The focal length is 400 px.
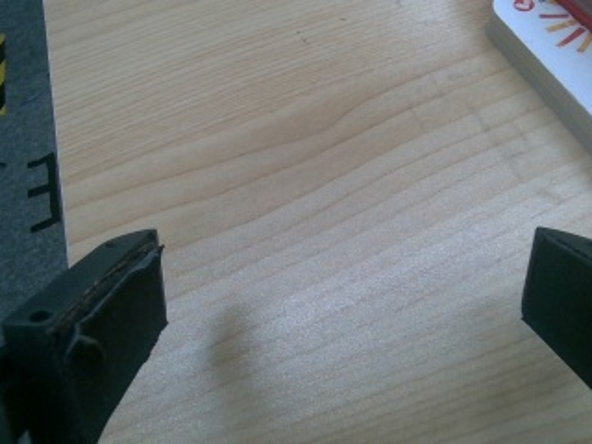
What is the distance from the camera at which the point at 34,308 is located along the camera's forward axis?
61mm

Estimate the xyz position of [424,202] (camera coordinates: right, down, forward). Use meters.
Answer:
(0.041, -0.006, 0.127)

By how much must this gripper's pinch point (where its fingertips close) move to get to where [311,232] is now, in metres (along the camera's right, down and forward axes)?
(-0.006, -0.004, 0.016)

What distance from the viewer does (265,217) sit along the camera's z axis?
0.134 meters

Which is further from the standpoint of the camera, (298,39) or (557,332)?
(298,39)

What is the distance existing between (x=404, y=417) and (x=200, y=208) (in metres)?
0.090

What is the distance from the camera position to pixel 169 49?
172mm

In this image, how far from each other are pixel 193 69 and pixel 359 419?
5.62 inches

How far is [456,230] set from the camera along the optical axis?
122mm

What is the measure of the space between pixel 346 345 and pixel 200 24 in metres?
0.148

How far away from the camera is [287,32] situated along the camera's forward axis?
16.6 cm

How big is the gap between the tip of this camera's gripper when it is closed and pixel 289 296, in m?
0.022

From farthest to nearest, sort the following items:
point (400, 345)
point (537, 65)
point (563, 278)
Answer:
point (537, 65) → point (400, 345) → point (563, 278)

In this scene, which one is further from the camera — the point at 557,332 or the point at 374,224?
the point at 374,224

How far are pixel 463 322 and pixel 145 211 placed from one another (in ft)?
0.357

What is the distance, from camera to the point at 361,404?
10.7 cm

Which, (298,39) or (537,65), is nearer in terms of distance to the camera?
(537,65)

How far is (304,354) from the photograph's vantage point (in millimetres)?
115

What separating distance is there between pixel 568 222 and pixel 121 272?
0.121 metres

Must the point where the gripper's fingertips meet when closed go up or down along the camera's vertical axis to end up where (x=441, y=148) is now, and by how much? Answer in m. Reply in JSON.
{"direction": "up", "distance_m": 0.032}

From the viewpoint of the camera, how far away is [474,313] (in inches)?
4.39

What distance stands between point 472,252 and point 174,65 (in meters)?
0.136

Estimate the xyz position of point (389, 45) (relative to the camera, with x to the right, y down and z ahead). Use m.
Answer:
(0.036, -0.069, 0.155)

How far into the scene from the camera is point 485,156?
0.130m

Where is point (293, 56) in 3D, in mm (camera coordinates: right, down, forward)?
(-1, -66, 160)

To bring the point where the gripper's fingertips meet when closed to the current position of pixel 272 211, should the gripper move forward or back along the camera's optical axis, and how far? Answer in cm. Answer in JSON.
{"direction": "forward", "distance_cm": 2.1}

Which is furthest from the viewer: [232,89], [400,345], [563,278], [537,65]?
[232,89]
